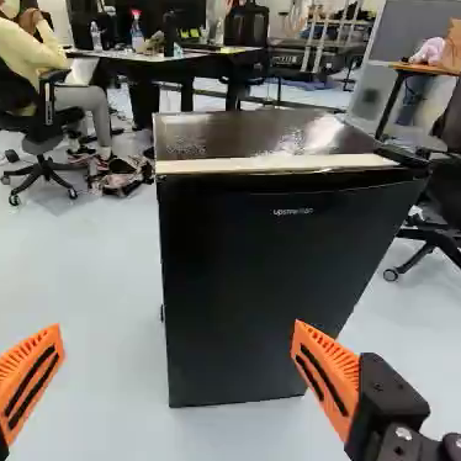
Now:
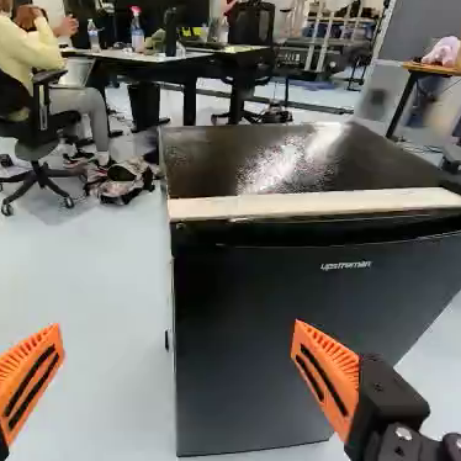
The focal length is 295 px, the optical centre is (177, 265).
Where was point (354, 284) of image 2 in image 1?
[302, 229]
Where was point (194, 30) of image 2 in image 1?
[191, 31]
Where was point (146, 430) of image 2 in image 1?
[142, 386]
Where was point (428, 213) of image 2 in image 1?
[359, 170]
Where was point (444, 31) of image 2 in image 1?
[431, 32]
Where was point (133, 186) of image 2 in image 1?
[133, 179]
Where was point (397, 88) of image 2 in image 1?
[386, 87]
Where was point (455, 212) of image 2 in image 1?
[377, 168]
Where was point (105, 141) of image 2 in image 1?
[107, 136]
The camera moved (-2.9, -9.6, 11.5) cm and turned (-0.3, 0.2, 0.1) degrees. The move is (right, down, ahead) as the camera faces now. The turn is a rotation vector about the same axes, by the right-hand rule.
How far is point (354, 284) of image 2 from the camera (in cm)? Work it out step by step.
In image 1: (302, 229)
Lens distortion: small
With the camera's turn undone = (302, 229) rotated by (0.3, -0.2, -0.1) degrees = (301, 227)
Parallax in y = 227 - 284 = -57 px
Pixels from centre = 227 - 265 = -38 px
Depth = (focal length * move down - pixels from centre * move ahead) / parallax = (295 * (-9.6) - (-38) * 11.5) / (-57) = (-2832 - (-437)) / (-57) = -2395 / (-57) = 42.0 cm
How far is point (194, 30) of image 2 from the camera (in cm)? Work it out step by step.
In image 1: (191, 31)
Lens distortion: small
With the camera's turn undone = (191, 31) rotated by (0.3, -0.2, -0.1) degrees = (190, 28)
Parallax in x = 190 - 194 = -4 px, too small to triangulate
Depth: about 195.2 cm
